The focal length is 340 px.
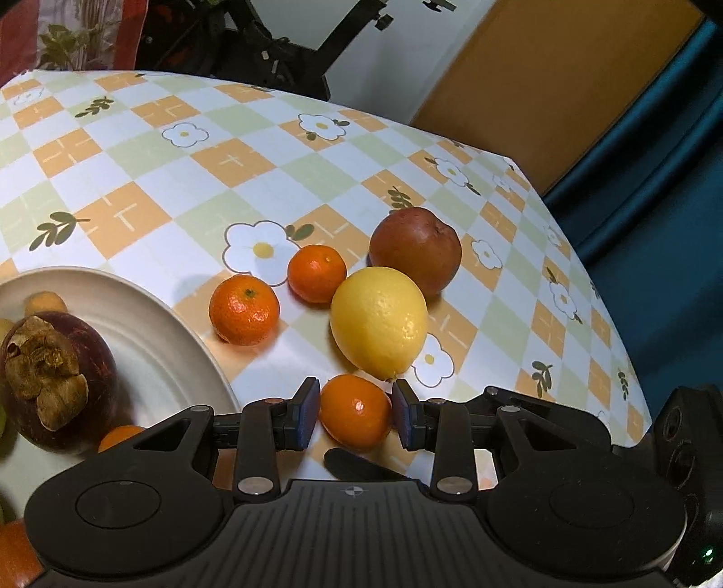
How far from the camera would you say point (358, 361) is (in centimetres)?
17.7

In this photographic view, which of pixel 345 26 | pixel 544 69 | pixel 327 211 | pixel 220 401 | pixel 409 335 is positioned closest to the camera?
pixel 220 401

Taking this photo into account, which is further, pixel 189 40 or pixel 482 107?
pixel 189 40

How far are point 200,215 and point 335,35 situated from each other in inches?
31.26

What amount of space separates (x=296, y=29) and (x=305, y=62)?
0.944ft

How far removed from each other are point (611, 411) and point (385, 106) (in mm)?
1156

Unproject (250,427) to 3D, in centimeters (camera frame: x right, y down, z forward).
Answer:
(-2.8, 3.2, 8.3)

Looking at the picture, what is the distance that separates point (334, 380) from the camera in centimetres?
15.8

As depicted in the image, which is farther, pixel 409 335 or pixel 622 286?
pixel 622 286

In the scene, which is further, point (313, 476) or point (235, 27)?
point (235, 27)

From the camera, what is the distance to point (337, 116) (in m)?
0.360

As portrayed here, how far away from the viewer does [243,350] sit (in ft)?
0.571

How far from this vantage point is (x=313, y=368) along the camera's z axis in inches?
7.39

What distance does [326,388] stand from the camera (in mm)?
156

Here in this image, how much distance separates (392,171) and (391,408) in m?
0.264

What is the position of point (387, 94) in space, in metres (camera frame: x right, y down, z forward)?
(0.119, -0.745, 1.023)

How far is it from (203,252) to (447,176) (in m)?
0.310

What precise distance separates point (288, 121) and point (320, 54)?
63.8 cm

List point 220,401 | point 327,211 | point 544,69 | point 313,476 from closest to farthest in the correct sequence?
point 220,401, point 313,476, point 327,211, point 544,69

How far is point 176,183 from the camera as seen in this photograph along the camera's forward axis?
210 mm

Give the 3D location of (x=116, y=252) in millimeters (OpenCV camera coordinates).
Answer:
(-144, -33, 166)

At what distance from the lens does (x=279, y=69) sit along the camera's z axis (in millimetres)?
743

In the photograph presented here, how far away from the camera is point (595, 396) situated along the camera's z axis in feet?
0.968
